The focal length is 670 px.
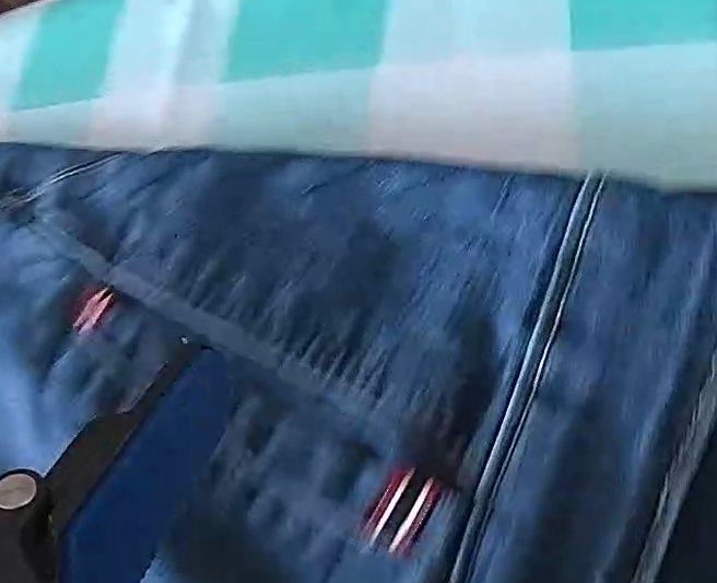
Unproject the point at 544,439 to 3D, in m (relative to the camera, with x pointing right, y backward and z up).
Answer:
(0.037, -0.134, -0.031)

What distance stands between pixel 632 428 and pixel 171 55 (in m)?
0.20

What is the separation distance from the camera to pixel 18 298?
207 millimetres

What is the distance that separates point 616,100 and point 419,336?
84mm

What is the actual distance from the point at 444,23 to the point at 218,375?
5.15 inches

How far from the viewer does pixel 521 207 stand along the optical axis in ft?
0.50

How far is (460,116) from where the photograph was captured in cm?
18.2

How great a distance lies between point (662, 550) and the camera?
120 mm

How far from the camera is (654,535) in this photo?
12.1 centimetres

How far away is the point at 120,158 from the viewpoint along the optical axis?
0.21m

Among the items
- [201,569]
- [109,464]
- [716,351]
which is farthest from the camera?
[201,569]

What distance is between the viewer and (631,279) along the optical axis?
13.5 cm

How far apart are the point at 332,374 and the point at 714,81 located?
126 millimetres

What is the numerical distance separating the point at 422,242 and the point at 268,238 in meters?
0.04

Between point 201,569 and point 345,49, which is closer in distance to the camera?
point 201,569

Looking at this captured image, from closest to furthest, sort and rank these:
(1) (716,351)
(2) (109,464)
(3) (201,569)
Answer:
(2) (109,464)
(1) (716,351)
(3) (201,569)

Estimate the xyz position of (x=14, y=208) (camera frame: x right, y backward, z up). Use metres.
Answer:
(-0.126, -0.221, 0.023)

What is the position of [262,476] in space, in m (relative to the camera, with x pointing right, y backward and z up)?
(-0.024, -0.157, -0.044)

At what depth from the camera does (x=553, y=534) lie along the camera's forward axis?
0.419 ft

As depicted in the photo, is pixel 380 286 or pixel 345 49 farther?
pixel 345 49

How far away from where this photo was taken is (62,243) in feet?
0.67

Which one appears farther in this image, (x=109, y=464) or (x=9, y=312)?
(x=9, y=312)
